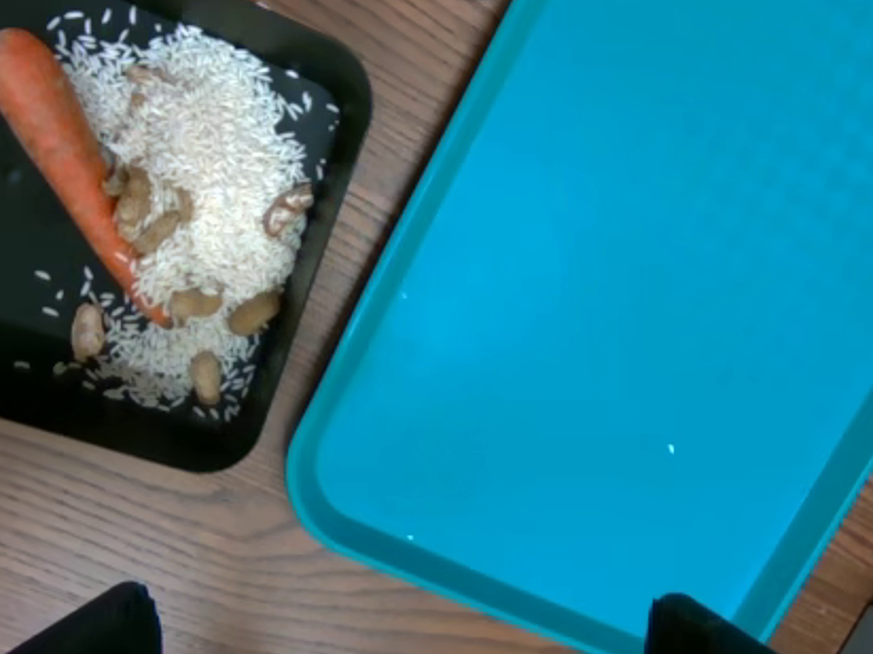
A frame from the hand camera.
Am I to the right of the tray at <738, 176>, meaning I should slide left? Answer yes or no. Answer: No
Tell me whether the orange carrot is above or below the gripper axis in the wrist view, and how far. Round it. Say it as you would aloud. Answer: Six centimetres up
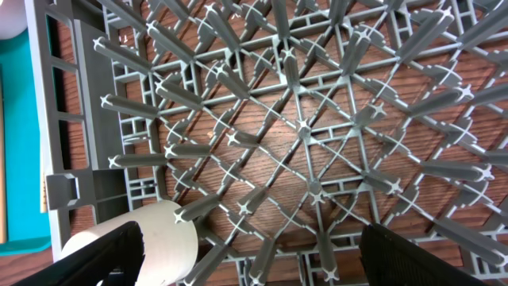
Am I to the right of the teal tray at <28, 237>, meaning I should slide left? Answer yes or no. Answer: Yes
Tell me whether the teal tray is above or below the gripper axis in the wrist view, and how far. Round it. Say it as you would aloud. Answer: Nineteen centimetres down
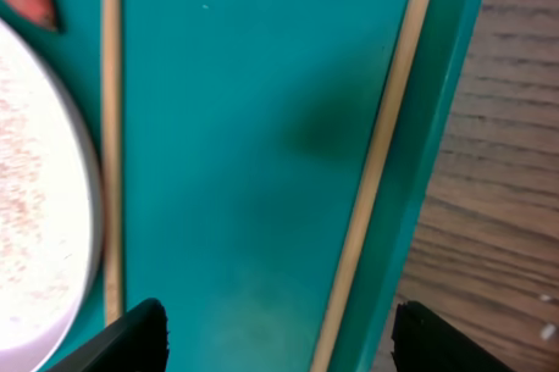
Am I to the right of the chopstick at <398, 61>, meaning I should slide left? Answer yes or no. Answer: No
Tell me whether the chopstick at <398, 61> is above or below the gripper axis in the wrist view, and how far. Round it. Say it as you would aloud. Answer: Five centimetres up
